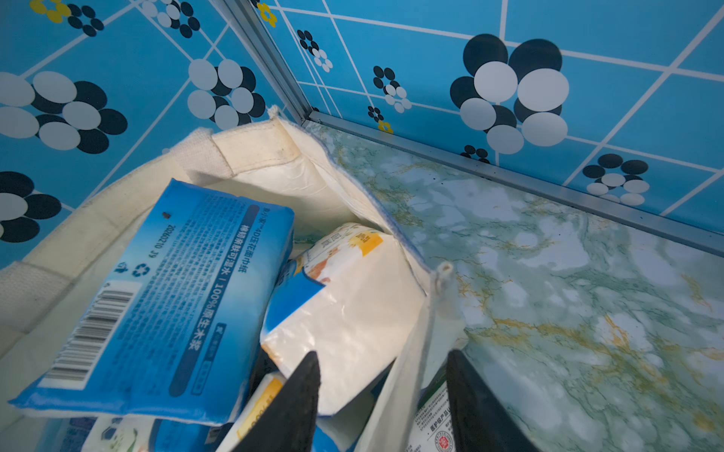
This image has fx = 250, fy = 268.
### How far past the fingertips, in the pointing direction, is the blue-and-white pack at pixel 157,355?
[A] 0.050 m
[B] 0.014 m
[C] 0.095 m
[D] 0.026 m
D

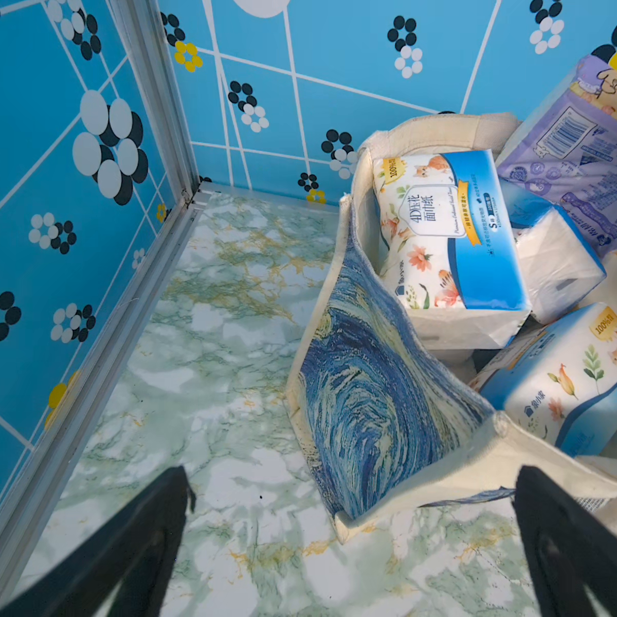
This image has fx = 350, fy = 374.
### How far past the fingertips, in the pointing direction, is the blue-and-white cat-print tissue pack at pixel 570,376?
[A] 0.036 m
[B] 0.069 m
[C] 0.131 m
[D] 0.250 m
C

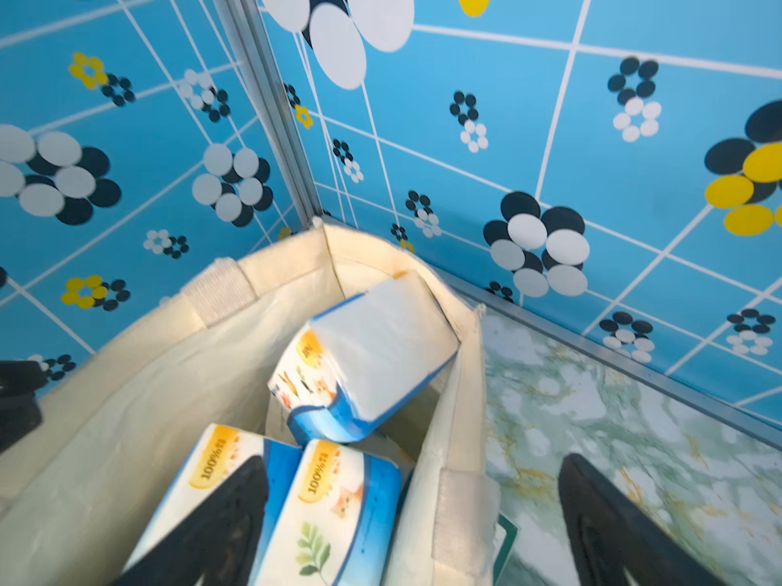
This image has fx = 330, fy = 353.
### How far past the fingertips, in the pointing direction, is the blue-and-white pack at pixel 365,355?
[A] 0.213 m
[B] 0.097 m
B

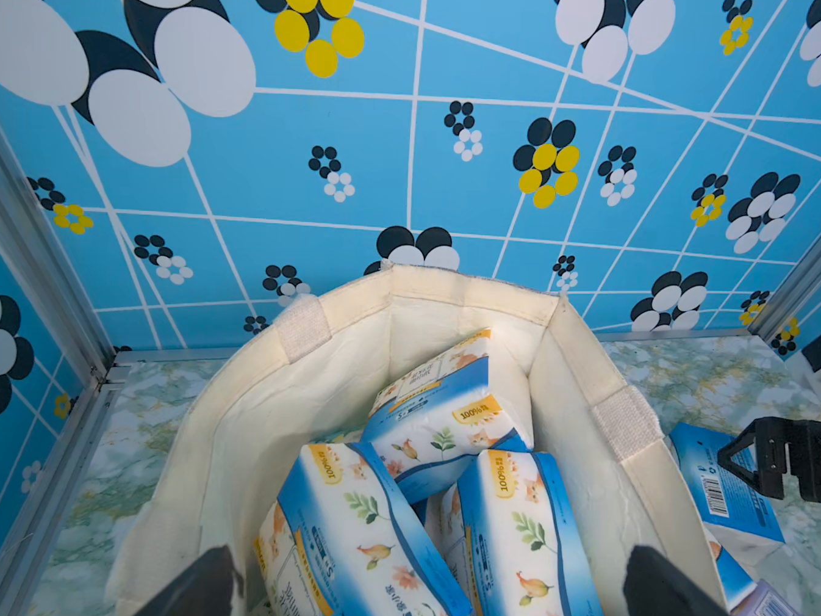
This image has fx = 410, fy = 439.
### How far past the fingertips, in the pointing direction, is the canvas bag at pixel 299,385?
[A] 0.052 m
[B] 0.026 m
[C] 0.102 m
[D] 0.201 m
D

